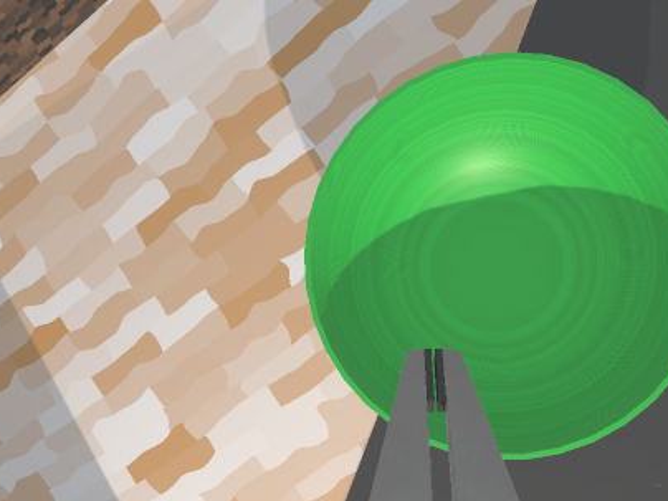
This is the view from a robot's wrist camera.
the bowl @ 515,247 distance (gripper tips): 204 mm
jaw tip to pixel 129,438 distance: 319 mm
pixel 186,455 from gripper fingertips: 293 mm
